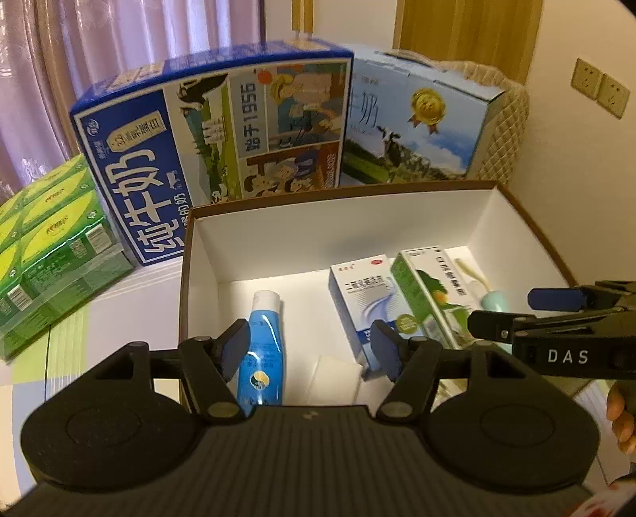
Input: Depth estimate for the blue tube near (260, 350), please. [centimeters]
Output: 26.2 centimeters.
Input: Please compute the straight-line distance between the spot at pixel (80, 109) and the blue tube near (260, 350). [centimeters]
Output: 28.0 centimeters.
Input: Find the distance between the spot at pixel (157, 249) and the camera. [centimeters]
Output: 33.6 centimeters.
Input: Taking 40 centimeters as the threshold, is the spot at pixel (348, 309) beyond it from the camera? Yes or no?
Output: No.
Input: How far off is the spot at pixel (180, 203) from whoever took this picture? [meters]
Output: 0.303 meters.
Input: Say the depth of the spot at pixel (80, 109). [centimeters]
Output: 17.7 centimeters.
